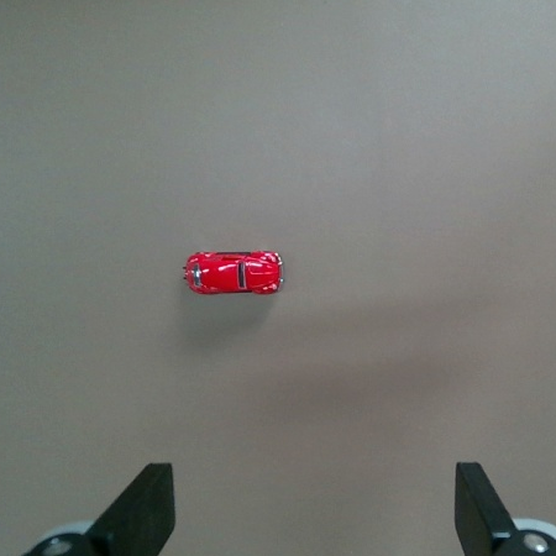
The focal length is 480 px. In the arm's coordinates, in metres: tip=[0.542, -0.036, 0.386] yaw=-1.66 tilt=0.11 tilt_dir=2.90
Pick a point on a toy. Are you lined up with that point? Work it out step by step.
Toy: at (211, 273)
Spot straight below the gripper: (342, 279)
Gap right in the image ≈ -0.135 m
Gap up in the image ≈ 0.018 m
Image right, in the arm's axes = (cos(yaw), sin(yaw)) = (cos(-1.66), sin(-1.66)) = (-0.089, -0.996)
Image up, in the arm's axes = (-sin(yaw), cos(yaw)) = (0.996, -0.089)
Move = gap right × image right + gap up × image up = -0.135 × (-0.089, -0.996) + 0.018 × (0.996, -0.089) = (0.030, 0.133) m
Target = tip + move = (0.542, -0.036) + (0.030, 0.133) = (0.572, 0.097) m
Length of the move = √(0.030² + 0.133²) = 0.136 m
Lined up (within 0.02 m)? 0.136 ≥ 0.02, so no
